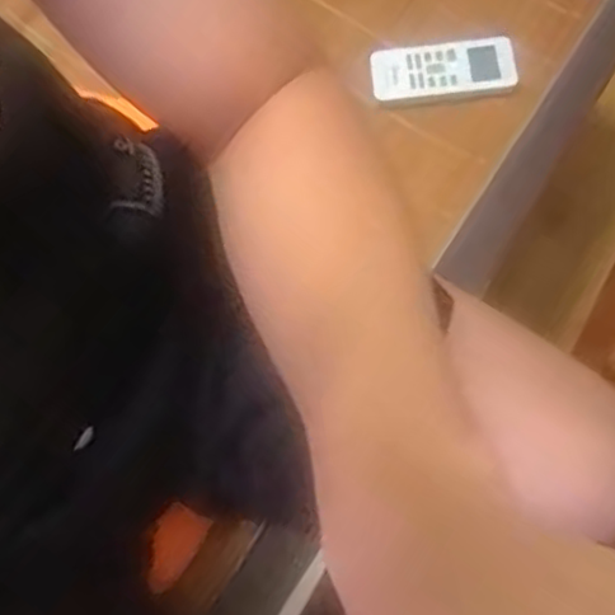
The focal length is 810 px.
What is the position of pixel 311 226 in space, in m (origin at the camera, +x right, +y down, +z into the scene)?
(0.002, -0.031, 0.309)

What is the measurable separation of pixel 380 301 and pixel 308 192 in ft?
0.187

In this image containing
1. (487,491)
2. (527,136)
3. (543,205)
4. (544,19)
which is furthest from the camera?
(543,205)

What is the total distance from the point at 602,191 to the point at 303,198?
1.021 m

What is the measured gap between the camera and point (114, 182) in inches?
20.46

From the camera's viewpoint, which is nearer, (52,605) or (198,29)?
(198,29)

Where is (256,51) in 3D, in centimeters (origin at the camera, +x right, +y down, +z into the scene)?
(-2.1, -10.4, 32.1)

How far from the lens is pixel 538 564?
7.85 inches

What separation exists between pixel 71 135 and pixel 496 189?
513mm

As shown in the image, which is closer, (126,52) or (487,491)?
(487,491)

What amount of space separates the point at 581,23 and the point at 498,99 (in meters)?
0.113

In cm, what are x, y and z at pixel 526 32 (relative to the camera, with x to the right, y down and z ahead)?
(21.2, -26.6, 76.5)

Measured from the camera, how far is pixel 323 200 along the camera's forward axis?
311mm

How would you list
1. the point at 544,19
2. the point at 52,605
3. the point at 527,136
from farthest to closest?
the point at 527,136, the point at 544,19, the point at 52,605

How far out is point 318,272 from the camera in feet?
0.981

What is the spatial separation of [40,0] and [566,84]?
0.624m

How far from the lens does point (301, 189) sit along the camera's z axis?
31.6cm

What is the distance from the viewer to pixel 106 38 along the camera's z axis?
1.060 feet

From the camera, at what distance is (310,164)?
0.318m

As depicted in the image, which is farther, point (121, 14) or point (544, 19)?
point (544, 19)

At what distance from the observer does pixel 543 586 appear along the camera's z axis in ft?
0.629

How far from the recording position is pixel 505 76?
28.46 inches

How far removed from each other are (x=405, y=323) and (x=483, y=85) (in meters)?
0.510
